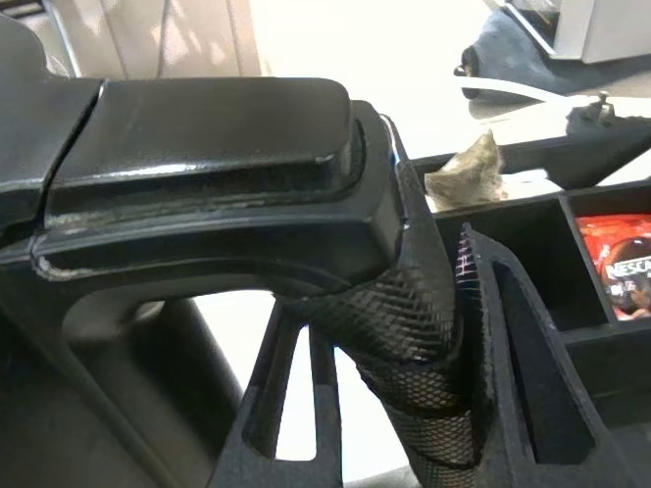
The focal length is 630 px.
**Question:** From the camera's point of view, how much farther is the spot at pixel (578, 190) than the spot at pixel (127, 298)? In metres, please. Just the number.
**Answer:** 0.262

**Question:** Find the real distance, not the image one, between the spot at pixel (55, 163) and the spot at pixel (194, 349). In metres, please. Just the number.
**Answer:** 0.049

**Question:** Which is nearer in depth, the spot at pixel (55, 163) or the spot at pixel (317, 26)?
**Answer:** spot at pixel (55, 163)

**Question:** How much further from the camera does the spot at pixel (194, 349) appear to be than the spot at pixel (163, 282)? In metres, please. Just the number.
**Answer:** 0.033

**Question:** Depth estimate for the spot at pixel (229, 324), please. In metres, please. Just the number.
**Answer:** 0.413

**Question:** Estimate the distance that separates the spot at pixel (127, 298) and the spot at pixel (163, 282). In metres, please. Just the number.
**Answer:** 0.007

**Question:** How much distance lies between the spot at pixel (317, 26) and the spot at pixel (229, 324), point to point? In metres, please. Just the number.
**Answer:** 0.452

